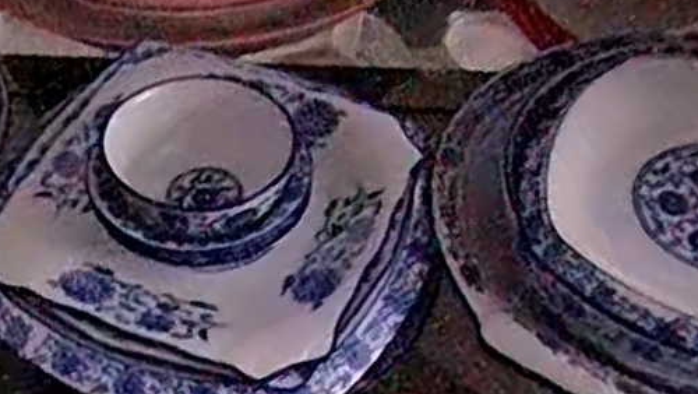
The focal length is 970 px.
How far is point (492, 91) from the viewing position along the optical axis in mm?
600

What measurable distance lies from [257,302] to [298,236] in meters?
0.051

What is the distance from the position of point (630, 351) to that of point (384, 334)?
121 millimetres

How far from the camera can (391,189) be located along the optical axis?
0.538 m

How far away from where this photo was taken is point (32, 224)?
0.507m

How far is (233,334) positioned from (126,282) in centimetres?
6.6

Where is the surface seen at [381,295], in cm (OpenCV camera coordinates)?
(1.7, 5.1, 50.6)

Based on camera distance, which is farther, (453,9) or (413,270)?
(453,9)

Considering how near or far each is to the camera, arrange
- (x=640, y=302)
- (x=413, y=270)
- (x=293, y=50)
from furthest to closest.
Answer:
(x=293, y=50)
(x=413, y=270)
(x=640, y=302)

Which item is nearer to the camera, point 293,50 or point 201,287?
point 201,287

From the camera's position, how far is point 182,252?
0.462 m

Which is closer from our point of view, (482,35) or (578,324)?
(578,324)

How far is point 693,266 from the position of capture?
0.511 meters

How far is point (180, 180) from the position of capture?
51.3cm

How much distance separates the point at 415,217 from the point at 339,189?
45 mm

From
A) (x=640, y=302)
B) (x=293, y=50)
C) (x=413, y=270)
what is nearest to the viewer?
(x=640, y=302)

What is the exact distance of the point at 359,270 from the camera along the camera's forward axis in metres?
0.495

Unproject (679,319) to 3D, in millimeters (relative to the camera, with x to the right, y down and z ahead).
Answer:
(154, 57, 460)

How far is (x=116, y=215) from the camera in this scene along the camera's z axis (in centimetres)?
47.1

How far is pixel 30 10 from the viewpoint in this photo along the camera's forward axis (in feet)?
2.285

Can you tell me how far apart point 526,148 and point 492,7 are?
0.233m

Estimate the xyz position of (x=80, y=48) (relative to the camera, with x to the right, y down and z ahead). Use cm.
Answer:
(-20.1, -11.1, 71.9)

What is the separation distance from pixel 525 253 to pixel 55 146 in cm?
26.9
